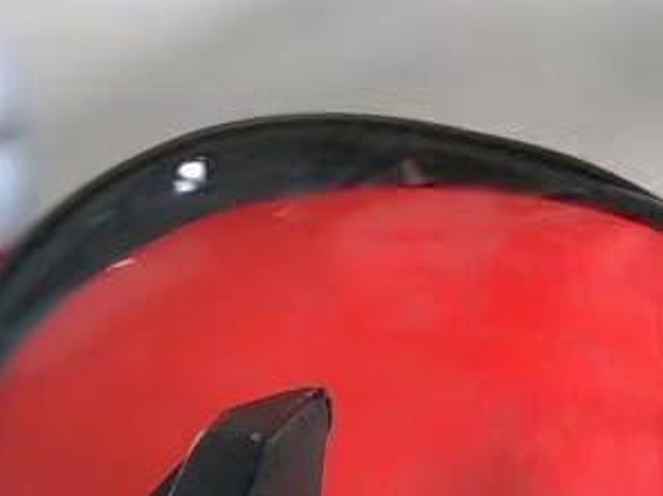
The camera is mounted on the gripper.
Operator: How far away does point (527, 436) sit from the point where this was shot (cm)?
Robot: 15.5 centimetres
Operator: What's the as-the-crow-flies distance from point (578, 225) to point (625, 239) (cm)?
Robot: 1.1 centimetres
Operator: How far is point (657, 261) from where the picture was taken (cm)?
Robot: 18.0 centimetres
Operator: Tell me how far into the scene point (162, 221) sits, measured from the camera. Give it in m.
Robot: 0.211 metres
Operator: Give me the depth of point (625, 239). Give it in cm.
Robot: 18.7 centimetres
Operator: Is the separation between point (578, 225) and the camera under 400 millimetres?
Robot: yes
